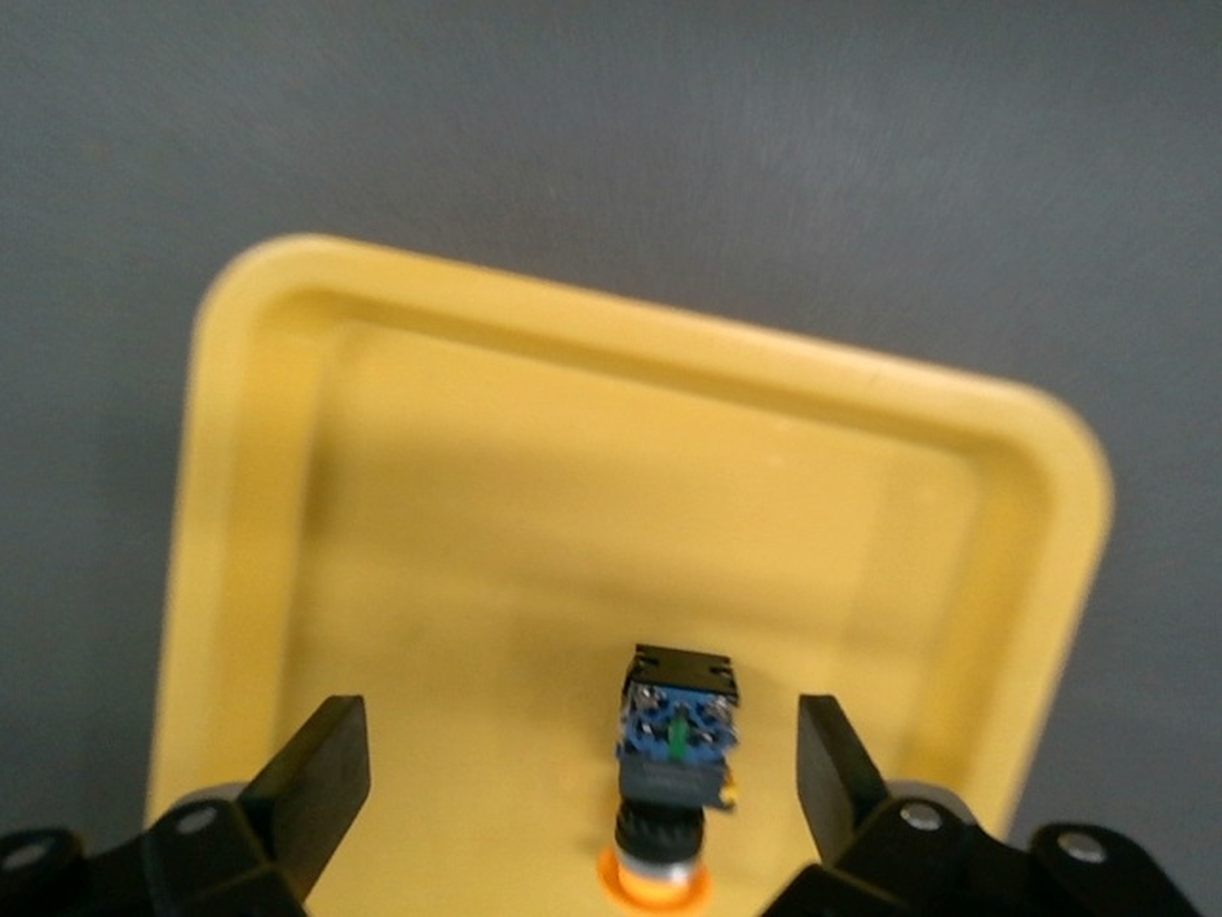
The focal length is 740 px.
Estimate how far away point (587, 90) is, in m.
0.22
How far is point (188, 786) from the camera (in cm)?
24.3
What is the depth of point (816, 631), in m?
0.24
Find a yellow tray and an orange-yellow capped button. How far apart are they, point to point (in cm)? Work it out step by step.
Yellow tray: at (537, 478), depth ≈ 24.1 cm
Orange-yellow capped button: at (673, 767), depth ≈ 22.1 cm
Gap across the image ≈ 9.6 cm
Depth gap = 24.1 - 22.1 = 2.0 cm
Distance = √(gap across the image² + depth gap²) = √(9.6² + 2.0²) = 9.8 cm
